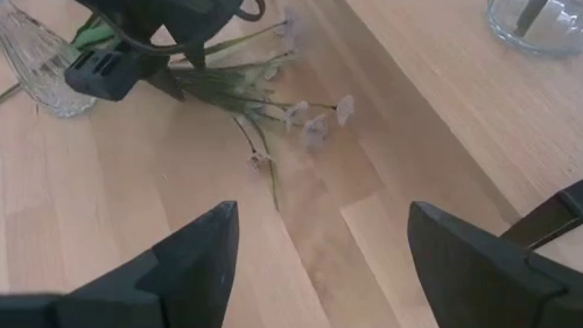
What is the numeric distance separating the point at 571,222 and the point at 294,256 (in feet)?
0.671

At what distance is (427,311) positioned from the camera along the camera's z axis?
0.938ft

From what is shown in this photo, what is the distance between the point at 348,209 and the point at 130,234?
0.632 feet

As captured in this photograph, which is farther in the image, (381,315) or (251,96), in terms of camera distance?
(251,96)

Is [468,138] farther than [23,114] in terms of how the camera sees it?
No

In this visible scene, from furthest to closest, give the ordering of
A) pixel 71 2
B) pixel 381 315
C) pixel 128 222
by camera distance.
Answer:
pixel 71 2 → pixel 128 222 → pixel 381 315

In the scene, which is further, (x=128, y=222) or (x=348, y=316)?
(x=128, y=222)

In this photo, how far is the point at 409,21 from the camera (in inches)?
8.77

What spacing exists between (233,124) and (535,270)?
328mm

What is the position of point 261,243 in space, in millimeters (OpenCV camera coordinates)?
(-25, 67, 317)

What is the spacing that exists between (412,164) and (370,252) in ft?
0.303

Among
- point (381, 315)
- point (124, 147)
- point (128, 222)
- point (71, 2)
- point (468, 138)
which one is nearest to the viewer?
point (468, 138)

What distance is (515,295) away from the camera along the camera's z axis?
2.46 inches

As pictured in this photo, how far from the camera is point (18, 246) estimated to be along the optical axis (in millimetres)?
325

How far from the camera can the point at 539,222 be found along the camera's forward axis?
0.155 meters

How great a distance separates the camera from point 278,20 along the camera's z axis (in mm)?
436

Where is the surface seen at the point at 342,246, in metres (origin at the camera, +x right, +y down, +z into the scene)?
(0.042, 0.068, 0.312)

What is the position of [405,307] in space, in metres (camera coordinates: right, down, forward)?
(0.086, 0.109, 0.288)

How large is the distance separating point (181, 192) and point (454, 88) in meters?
0.244

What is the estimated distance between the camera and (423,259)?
3.69 inches

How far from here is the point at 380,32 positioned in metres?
0.221

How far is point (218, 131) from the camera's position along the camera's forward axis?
37.1 centimetres

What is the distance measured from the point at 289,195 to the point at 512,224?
0.630 ft
